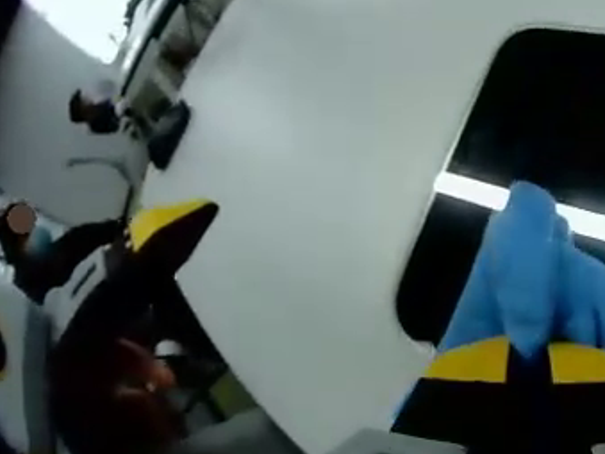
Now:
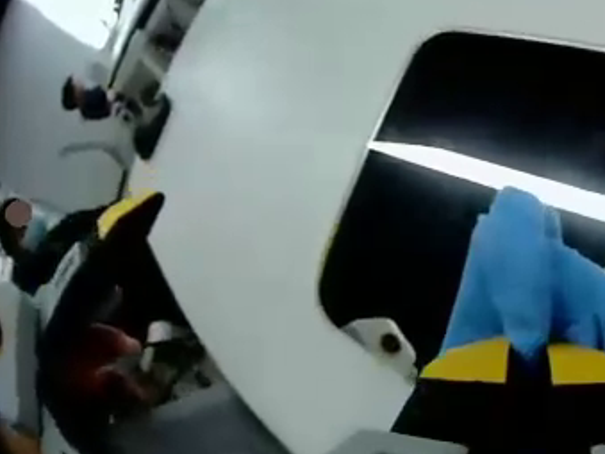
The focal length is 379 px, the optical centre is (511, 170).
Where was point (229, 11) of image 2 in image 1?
[248, 24]
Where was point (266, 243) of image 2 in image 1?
[315, 262]
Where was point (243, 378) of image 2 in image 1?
[284, 412]
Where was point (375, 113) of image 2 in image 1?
[456, 120]
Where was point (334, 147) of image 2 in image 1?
[400, 154]
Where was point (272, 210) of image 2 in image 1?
[321, 224]
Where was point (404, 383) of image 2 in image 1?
hidden
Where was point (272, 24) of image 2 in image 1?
[306, 32]
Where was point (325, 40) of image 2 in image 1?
[376, 45]
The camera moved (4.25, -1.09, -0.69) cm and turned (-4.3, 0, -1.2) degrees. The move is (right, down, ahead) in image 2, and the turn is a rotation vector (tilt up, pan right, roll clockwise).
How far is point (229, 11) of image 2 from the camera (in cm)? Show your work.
Match in image 1: (248, 24)
Lens distortion: too large to triangulate
Depth ≈ 34.8 cm
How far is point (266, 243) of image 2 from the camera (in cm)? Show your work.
Match in image 1: (315, 262)
Lens distortion: too large to triangulate
Depth ≈ 19.8 cm
